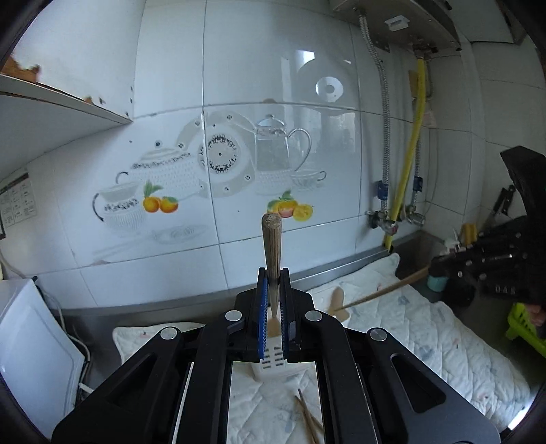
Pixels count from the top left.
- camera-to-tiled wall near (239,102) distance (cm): 32.0
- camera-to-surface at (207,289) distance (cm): 41.3
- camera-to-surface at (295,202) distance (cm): 41.8
